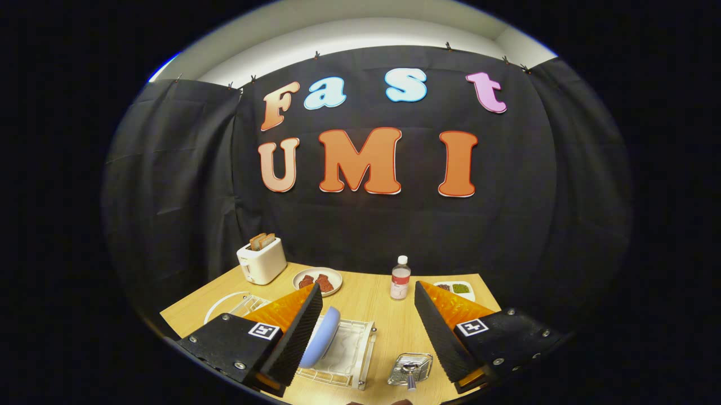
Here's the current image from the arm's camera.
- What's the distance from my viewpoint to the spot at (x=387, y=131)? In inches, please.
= 25.2
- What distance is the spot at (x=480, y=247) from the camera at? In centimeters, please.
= 65.6
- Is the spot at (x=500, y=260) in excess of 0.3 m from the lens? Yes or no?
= yes
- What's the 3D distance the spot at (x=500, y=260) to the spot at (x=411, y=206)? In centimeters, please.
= 51.4
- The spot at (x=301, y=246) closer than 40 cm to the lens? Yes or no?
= no
